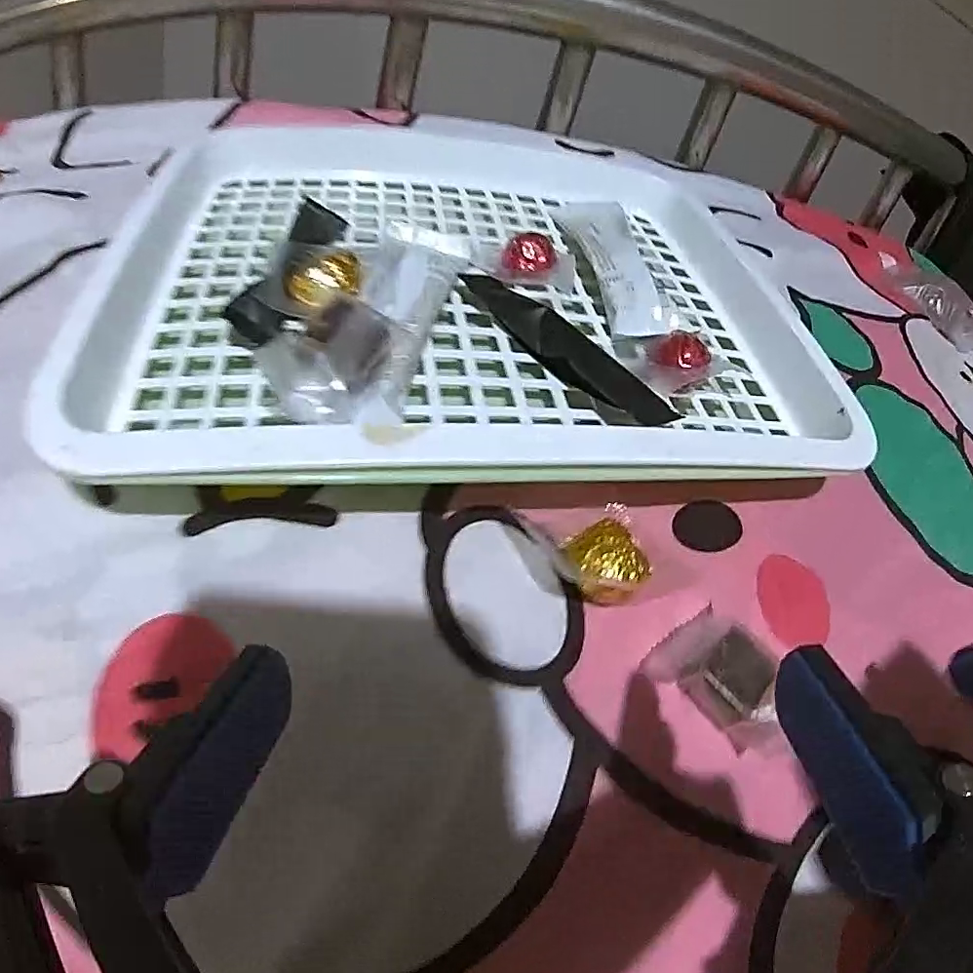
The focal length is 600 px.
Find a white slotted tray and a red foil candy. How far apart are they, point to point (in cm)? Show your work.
White slotted tray: at (143, 390), depth ≈ 17.6 cm
Red foil candy: at (680, 350), depth ≈ 23.3 cm
Offset across the image ≈ 19.5 cm
Depth offset = 23.3 − 17.6 = 5.7 cm
Distance = √(offset across the image² + depth offset²) = √(19.5² + 5.7²) = 20.3 cm
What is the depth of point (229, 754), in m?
0.081
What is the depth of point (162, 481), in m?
0.136
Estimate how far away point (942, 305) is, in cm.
42.7
